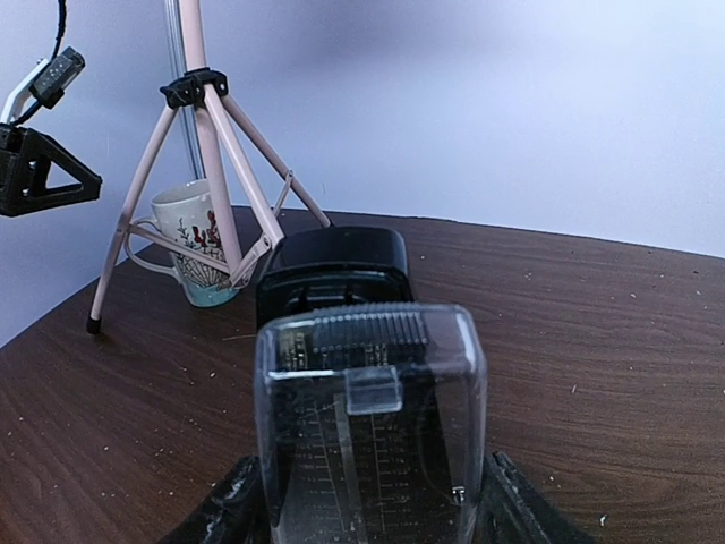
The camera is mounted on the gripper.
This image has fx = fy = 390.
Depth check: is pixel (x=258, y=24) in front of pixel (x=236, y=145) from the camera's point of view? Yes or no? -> No.
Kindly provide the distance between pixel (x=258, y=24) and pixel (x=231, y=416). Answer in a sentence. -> It's about 0.650 m.
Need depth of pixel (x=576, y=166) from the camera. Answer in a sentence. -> It's 0.501 m away.
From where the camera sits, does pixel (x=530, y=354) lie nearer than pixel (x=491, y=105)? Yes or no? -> Yes.
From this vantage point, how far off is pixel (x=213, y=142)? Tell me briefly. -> About 0.333 m.
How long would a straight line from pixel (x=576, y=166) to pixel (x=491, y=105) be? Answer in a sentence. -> I'd say 0.155 m.
